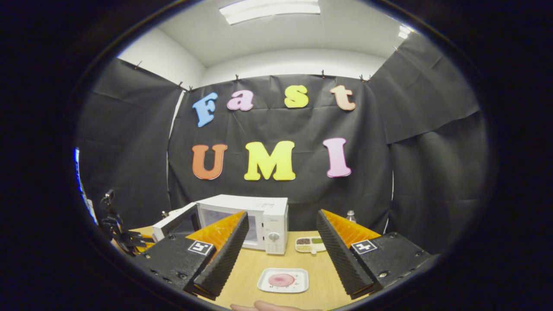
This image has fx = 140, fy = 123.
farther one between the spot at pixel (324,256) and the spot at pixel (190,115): spot at pixel (190,115)
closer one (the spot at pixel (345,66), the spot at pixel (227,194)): spot at pixel (227,194)
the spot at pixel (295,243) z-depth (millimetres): 556
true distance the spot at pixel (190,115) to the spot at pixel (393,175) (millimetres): 1660
